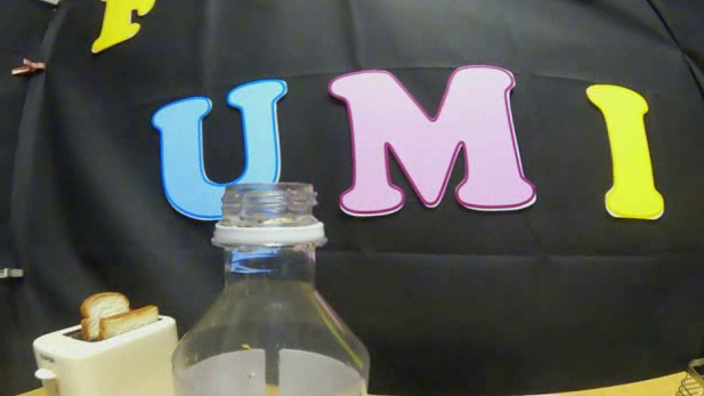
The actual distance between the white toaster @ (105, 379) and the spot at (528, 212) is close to seventy centimetres.
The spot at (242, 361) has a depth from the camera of eight centimetres.
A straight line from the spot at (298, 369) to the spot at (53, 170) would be one hundred thirteen centimetres long.
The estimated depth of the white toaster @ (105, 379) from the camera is thirty-four centimetres.
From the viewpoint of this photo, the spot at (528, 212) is fifty-nine centimetres away.
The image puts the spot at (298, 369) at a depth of nine centimetres.
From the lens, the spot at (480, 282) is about fifty-nine centimetres away.
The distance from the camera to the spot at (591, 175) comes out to fifty-eight centimetres.
